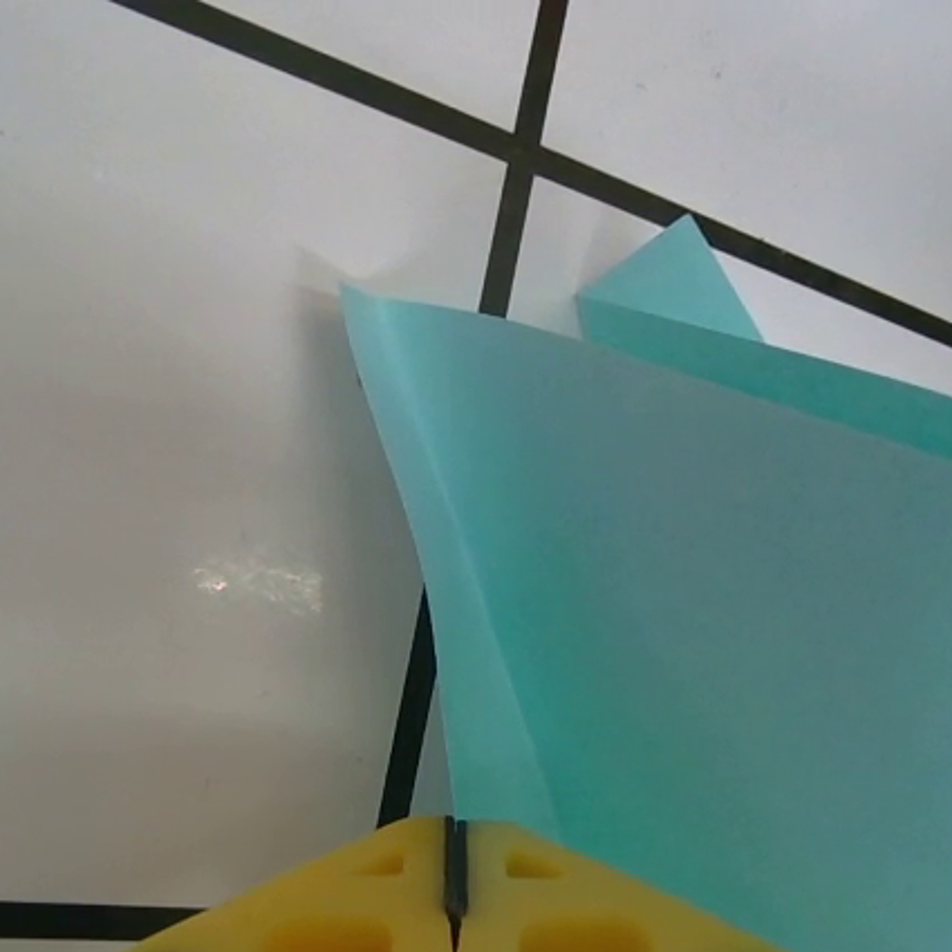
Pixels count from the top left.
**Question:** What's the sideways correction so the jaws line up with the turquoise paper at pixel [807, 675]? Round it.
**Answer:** right by 2 in

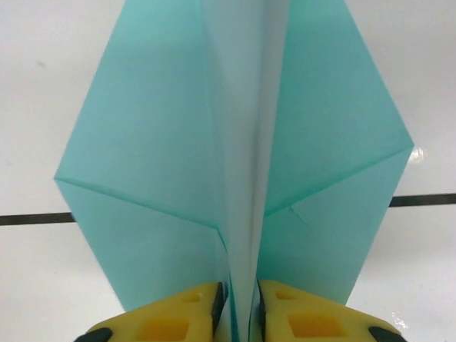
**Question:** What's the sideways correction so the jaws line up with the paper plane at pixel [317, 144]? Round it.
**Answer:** right by 1 in

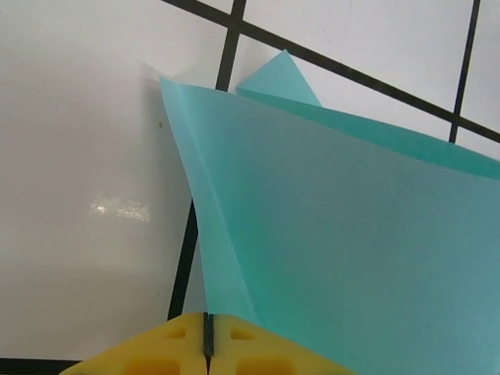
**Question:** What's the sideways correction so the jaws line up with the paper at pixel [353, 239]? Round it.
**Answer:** right by 2 in

